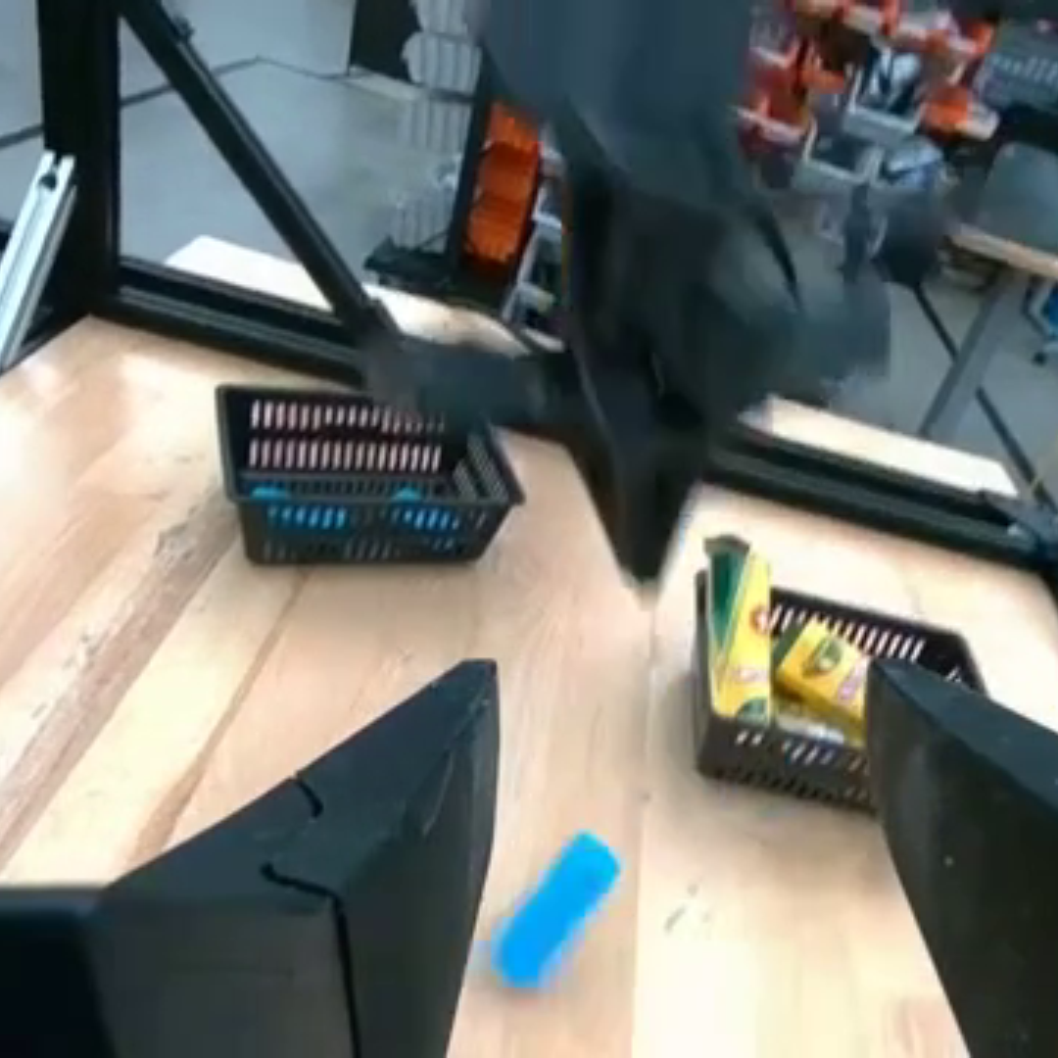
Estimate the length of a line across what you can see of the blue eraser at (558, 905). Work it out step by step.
Physical size ≈ 5.9 cm
Edges: (506, 977), (603, 845)
Apparent size = √((603 − 506)² + (977 − 845)²) = 164 px
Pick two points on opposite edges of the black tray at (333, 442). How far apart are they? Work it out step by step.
Physical size ≈ 16.6 cm
Edges: (224, 474), (512, 474)
Apparent size = 512 − 224 = 288 px
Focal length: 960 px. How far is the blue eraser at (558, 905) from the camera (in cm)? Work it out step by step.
Depth = focal length × physical size ÷ apparent size = 960 × 5.9 ÷ 164 = 34.5 cm
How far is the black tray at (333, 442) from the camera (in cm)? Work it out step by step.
Depth = focal length × physical size ÷ apparent size = 960 × 16.6 ÷ 288 = 55.3 cm
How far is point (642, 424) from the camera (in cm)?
30.6
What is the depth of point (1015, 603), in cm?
67.9
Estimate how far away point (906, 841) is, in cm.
9.6
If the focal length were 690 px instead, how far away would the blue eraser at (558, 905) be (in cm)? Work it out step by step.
Depth = focal length × physical size ÷ apparent size = 690 × 5.9 ÷ 164 = 24.8 cm
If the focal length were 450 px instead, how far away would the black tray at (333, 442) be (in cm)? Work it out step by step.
Depth = focal length × physical size ÷ apparent size = 450 × 16.6 ÷ 288 = 25.9 cm
